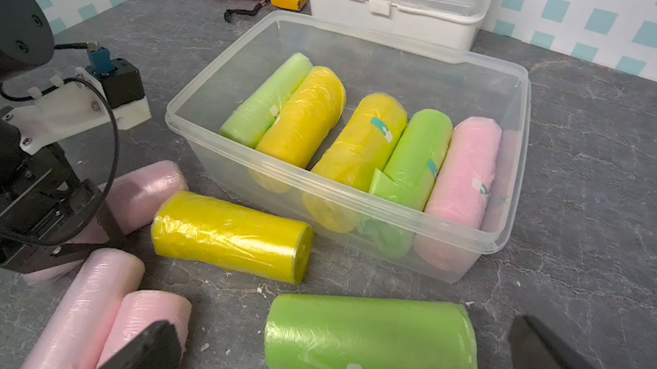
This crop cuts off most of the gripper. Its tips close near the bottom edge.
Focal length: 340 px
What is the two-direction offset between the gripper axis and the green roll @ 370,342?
right 1.9 cm and down 12.2 cm
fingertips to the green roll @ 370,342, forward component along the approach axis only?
9.0 cm
